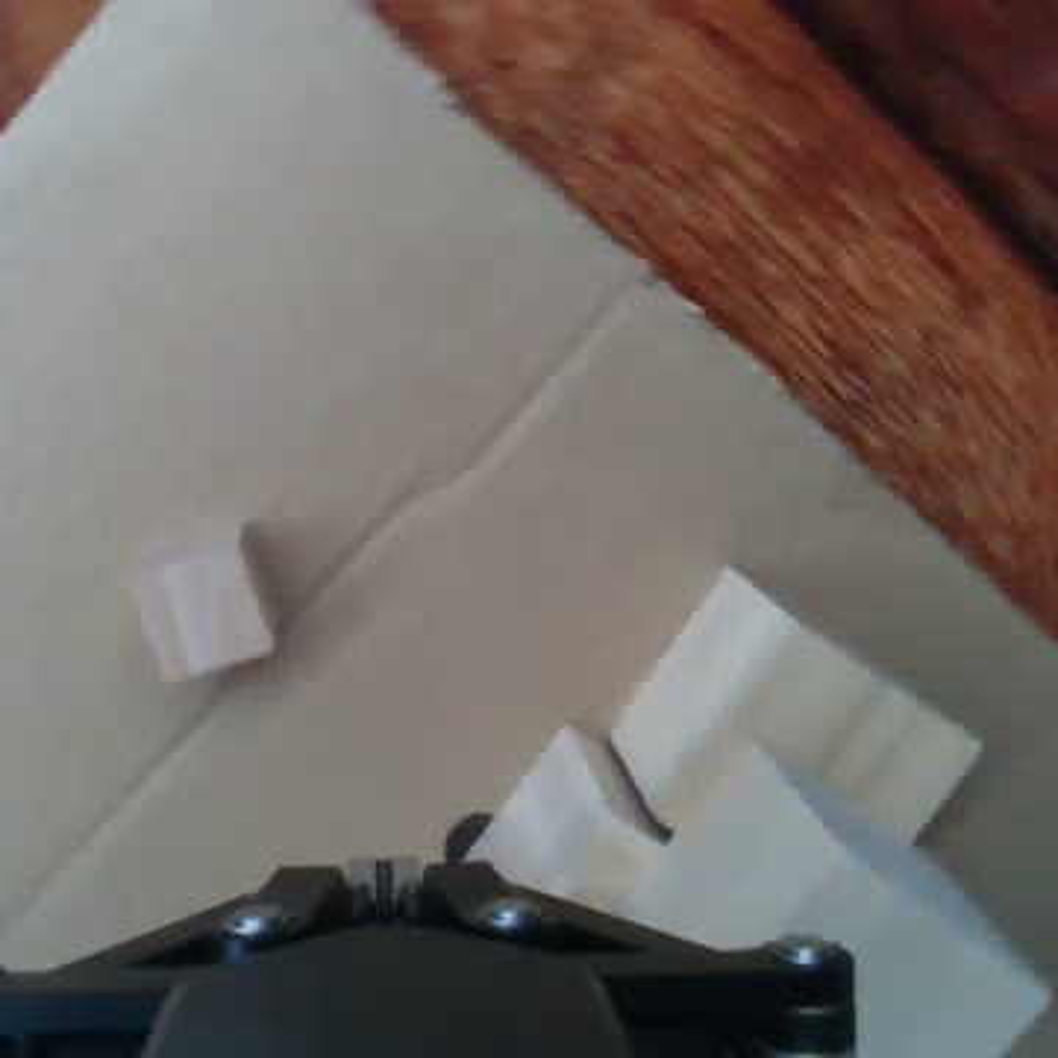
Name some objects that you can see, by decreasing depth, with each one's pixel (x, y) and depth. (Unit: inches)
1. wooden block: [574, 827], 13.5 in
2. wooden block: [742, 671], 13.5 in
3. wooden block: [204, 612], 13.4 in
4. wooden block: [771, 850], 11.5 in

